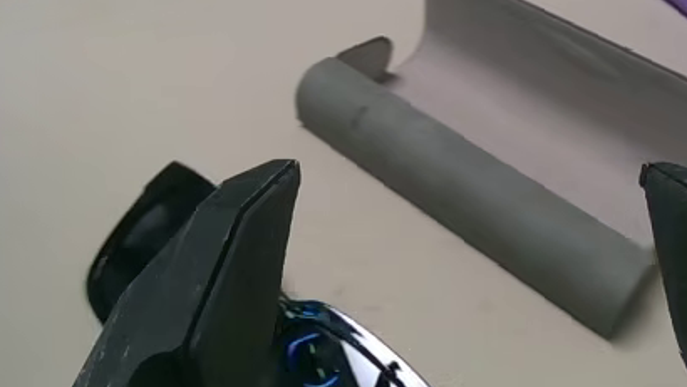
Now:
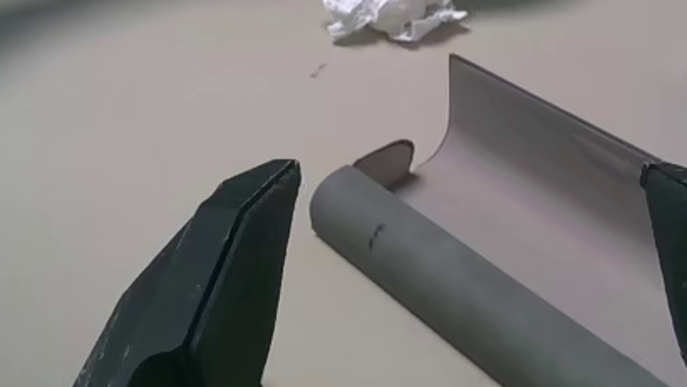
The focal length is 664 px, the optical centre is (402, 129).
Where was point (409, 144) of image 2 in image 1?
[388, 42]
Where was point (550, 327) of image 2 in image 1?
[519, 190]
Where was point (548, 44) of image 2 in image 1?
out of view
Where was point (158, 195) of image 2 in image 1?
[148, 89]
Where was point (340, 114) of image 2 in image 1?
[321, 22]
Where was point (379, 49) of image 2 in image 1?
out of view
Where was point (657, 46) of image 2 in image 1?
out of view
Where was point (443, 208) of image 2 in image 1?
[419, 102]
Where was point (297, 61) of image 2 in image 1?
out of view
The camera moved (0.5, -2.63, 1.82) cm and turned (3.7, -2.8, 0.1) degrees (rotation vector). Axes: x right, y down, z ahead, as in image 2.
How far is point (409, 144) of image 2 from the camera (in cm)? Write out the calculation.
Match in image 1: (388, 42)
Lens distortion: small
With the camera's turn undone = (388, 42) rotated by (-3.7, 2.8, -0.1) degrees = (420, 85)
Shift in y = 85 - 144 = -59 px
Pixels from centre = 85 - 129 = -44 px
Depth = (focal length × move down - pixels from centre × move ahead) / shift = (664 × (-2.63) - (-44) × 1.82) / (-59) = (-1746.32 - (-80.08)) / (-59) = -1666.24 / (-59) = 28.2 cm
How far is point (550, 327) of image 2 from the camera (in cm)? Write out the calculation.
Match in image 1: (519, 190)
Lens distortion: small
With the camera's turn undone = (519, 190) rotated by (-3.7, 2.8, -0.1) degrees = (554, 234)
Shift in y = 234 - 327 = -93 px
Pixels from centre = 234 - 129 = 105 px
Depth = (focal length × move down - pixels from centre × move ahead) / shift = (664 × (-2.63) - 105 × 1.82) / (-93) = (-1746.32 - 191.1) / (-93) = -1937.42 / (-93) = 20.8 cm
